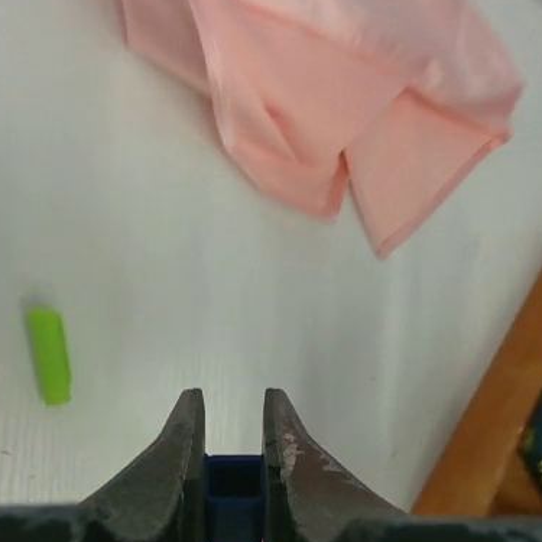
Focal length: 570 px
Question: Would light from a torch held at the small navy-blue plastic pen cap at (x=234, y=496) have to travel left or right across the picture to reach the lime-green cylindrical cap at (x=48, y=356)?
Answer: Left.

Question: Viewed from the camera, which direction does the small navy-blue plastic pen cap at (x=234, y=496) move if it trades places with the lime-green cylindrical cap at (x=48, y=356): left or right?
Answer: Left.

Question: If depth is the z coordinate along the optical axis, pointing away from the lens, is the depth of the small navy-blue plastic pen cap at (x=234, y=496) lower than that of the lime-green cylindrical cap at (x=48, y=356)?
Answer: Yes.

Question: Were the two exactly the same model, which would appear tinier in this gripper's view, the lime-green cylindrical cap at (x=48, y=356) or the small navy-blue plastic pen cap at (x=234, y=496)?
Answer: The lime-green cylindrical cap.

